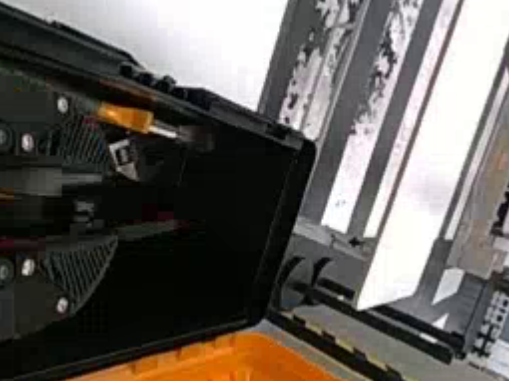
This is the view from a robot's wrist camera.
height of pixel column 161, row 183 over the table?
approximately 2.2 cm
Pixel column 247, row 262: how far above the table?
approximately 12.2 cm
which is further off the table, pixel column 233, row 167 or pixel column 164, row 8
pixel column 233, row 167
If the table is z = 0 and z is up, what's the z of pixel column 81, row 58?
approximately 14.1 cm
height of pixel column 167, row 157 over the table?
approximately 2.1 cm
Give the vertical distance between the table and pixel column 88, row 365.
approximately 14.5 cm
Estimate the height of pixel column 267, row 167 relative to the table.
approximately 11.1 cm
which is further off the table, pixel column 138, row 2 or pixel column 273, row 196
pixel column 273, row 196
